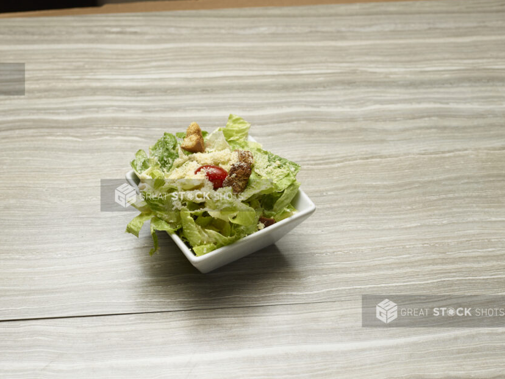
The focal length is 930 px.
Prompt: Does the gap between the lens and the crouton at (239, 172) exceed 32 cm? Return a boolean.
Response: true

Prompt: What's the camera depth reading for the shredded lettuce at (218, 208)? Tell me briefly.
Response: 78.5 cm.

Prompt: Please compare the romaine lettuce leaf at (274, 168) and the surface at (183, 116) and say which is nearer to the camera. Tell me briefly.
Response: Closer: the romaine lettuce leaf at (274, 168)

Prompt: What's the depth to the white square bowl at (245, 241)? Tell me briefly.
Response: About 78.6 cm from the camera.

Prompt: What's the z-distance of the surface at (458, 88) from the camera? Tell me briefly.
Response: I'd estimate 99.8 cm.

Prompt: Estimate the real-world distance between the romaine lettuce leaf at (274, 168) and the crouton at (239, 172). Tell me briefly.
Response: Best guess: 4.4 cm.

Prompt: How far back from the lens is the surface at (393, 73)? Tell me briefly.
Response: 101.1 cm, roughly.

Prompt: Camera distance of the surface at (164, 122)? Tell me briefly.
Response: Somewhere near 95.1 cm.

